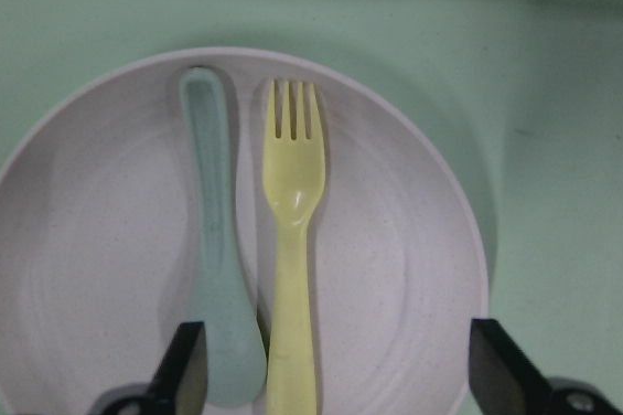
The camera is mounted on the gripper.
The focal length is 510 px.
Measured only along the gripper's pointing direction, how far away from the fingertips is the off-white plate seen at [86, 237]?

About 5.8 cm.

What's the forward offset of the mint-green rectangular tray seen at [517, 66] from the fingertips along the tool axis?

About 6.2 cm.

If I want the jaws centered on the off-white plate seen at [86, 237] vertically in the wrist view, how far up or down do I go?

1.6 cm up.

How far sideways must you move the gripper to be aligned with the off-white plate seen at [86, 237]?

10.1 cm left.

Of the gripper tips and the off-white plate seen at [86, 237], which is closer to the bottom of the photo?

The gripper tips.

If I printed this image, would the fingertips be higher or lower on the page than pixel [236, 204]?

Lower.

